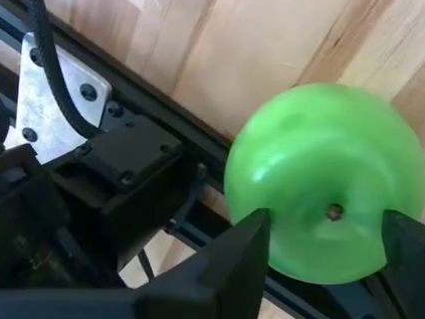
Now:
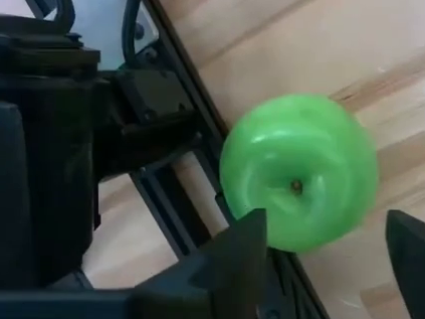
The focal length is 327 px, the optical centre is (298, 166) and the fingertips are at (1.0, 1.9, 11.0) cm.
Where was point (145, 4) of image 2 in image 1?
[81, 60]
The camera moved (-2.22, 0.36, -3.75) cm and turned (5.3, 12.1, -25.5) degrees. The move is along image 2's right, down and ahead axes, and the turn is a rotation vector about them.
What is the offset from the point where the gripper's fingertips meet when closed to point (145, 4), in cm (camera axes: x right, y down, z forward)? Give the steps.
Same point in image 1: (81, 60)
Lens distortion: small
Without the rotation = (81, 60) rotated by (-5.3, -12.1, 25.5) degrees = (53, -30)
Parallax in x = 53 - 145 = -92 px
Pixels from centre = 53 - 298 = -245 px
Depth = (focal length · move right - pixels from centre · move ahead) / parallax = (327 · (-2.22) - (-245) · (-3.75)) / (-92) = (-725.94 - 918.75) / (-92) = -1644.69 / (-92) = 17.9 cm
Right of the camera = (x - centre x) · depth / focal length = (145 - 298) · 17.9 / 327 = -8.4 cm
Down from the camera = (y - centre y) · depth / focal length = (4 - 166) · 17.9 / 327 = -8.9 cm
From the fingertips = (right, down, depth) - fingertips = (-8.4, -8.9, 17.9) - (1.0, 1.9, 11.0) = (-9.4, -10.8, 6.9) cm
Between the fingers? no
